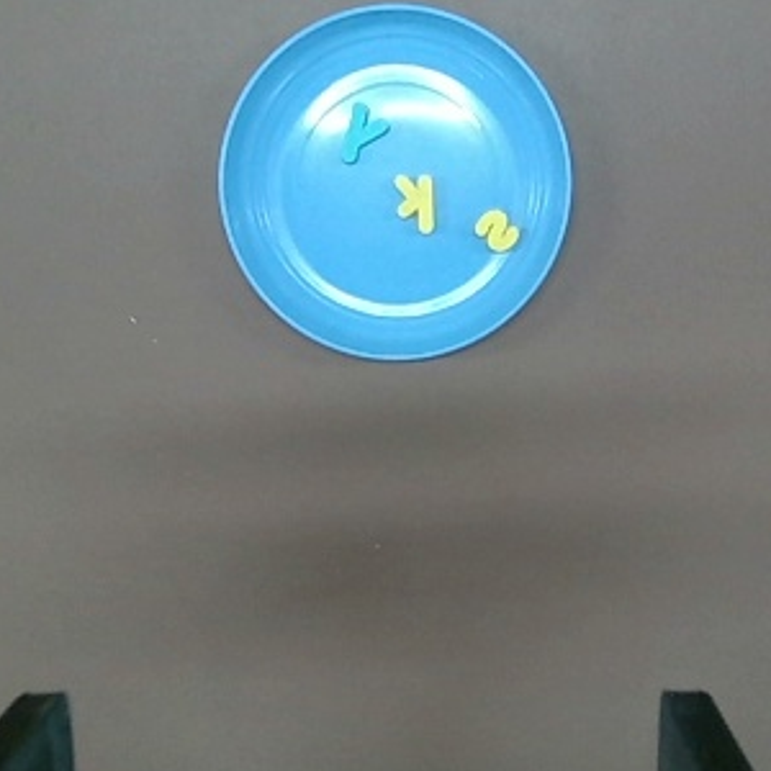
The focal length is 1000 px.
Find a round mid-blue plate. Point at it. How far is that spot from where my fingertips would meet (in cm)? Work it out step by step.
Where the fingertips would meet: pixel (369, 714), depth ≈ 16.4 cm
Round mid-blue plate: pixel (294, 235), depth ≈ 57.8 cm
Forward = object depth - fingertip depth = 57.8 - 16.4 = 41.4 cm
Right of the fingertips ≈ -6.9 cm
Down from the fingertips ≈ -12.2 cm
Total distance = √(forward² + right² + down²) = √(41.4² + (-6.9)² + (-12.2)²) = 43.7 cm
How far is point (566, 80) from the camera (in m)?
0.57
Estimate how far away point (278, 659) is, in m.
0.62
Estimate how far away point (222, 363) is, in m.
0.60
